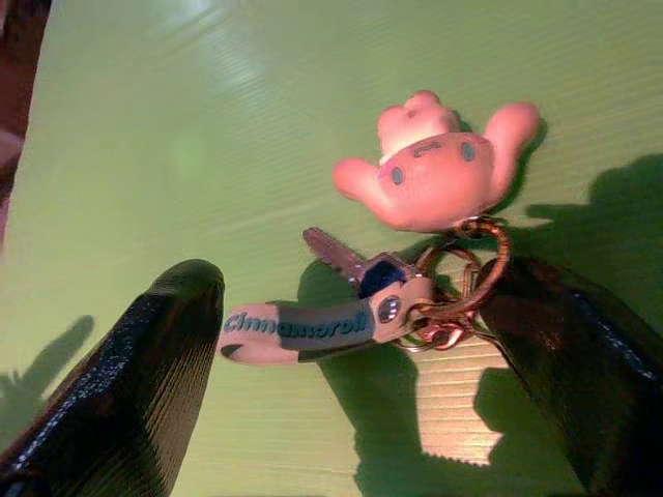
closer to camera (the point at (578,339) vs the keys at (404,276)): the point at (578,339)
farther from viewpoint the point at (299,82) vs the point at (478,350): the point at (299,82)
the point at (137,242) distance from viewpoint: 0.180 metres
depth reading for the pink plush charm at (435,172): 0.100 metres
Euclidean distance the pink plush charm at (435,172) to the keys at (404,276): 0.027 metres
